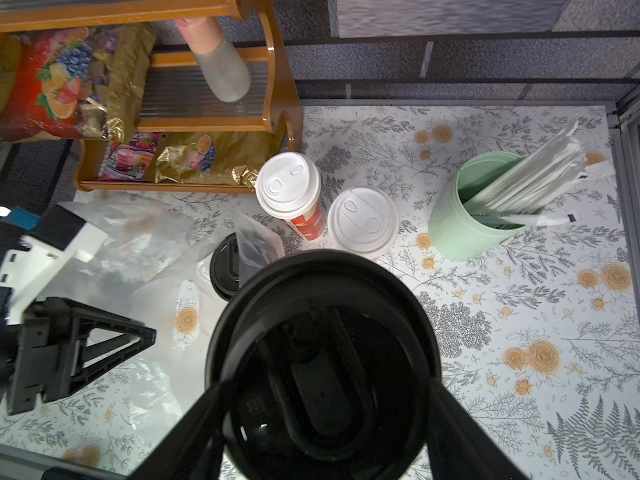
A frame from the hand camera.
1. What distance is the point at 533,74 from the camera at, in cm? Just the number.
50.6
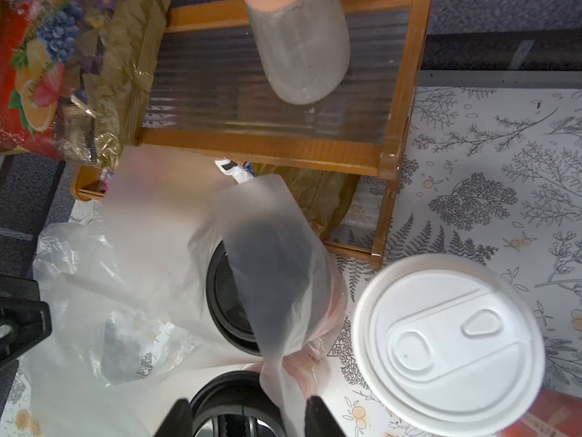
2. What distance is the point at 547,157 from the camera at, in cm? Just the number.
35.0
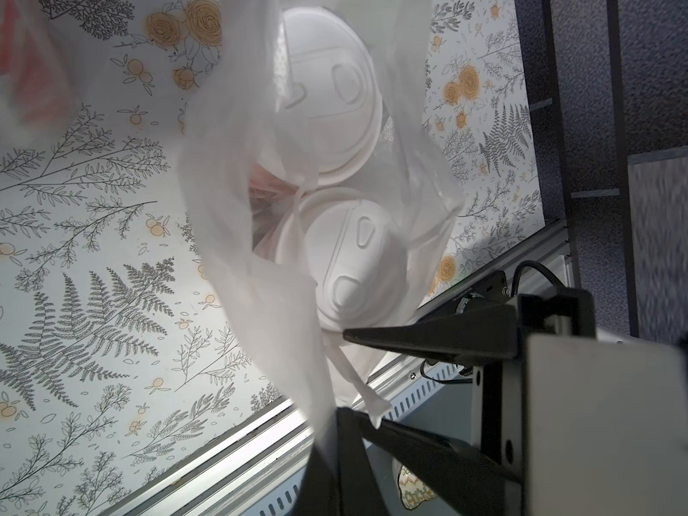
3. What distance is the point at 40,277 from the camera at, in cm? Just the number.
23.2
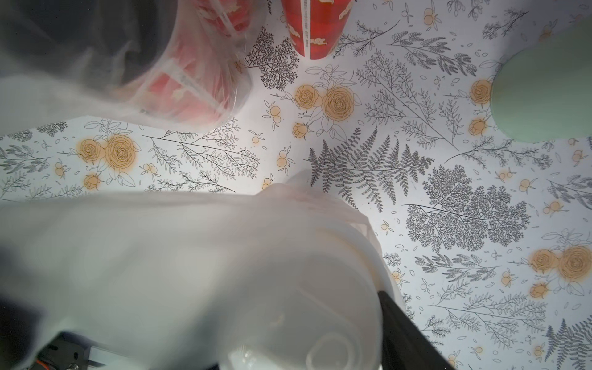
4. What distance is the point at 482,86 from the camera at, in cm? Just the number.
25.5
